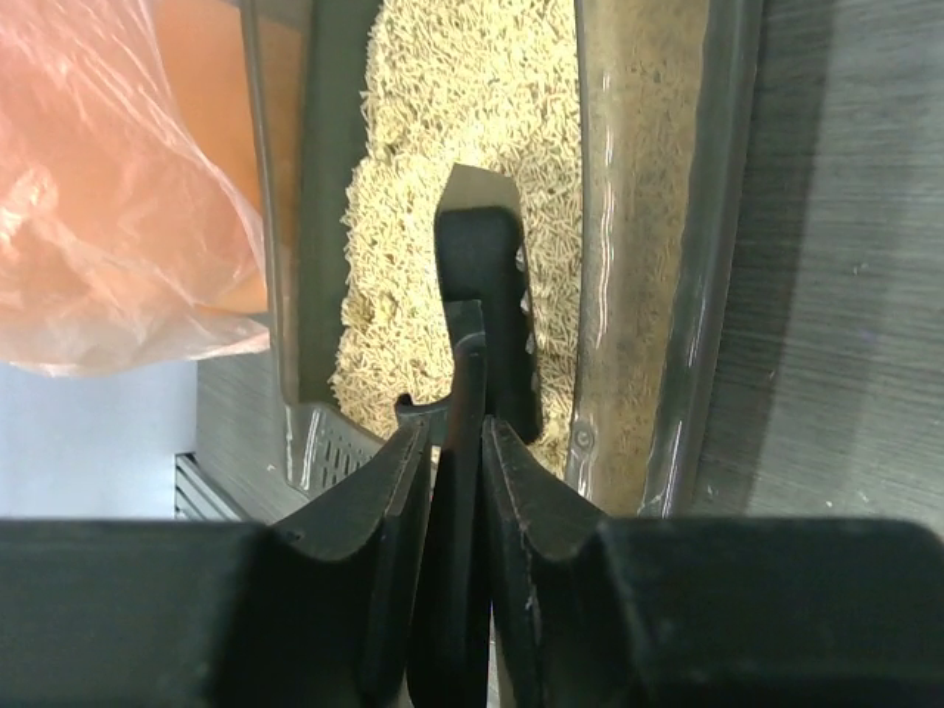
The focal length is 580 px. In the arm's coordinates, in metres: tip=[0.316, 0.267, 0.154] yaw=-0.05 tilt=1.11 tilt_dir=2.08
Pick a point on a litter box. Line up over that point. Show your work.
Litter box: at (667, 65)
Spot straight below the gripper: (578, 414)
Offset right in the image ≈ 0.027 m
Offset up in the image ≈ 0.103 m
Image right, in the arm's axes = (cos(yaw), sin(yaw)) = (cos(-0.05), sin(-0.05)) = (0.999, -0.050)
Image up, in the arm's axes = (-sin(yaw), cos(yaw)) = (0.050, 0.999)
Move = offset right * image right + offset up * image up = 0.027 * (0.999, -0.050) + 0.103 * (0.050, 0.999) = (0.032, 0.102) m
Target = tip + move = (0.316, 0.267) + (0.032, 0.102) = (0.348, 0.369) m
Distance to move = sqrt(0.032^2 + 0.102^2) = 0.107 m
Lined up to begin with (within 0.02 m)? 0.107 >= 0.02, so no
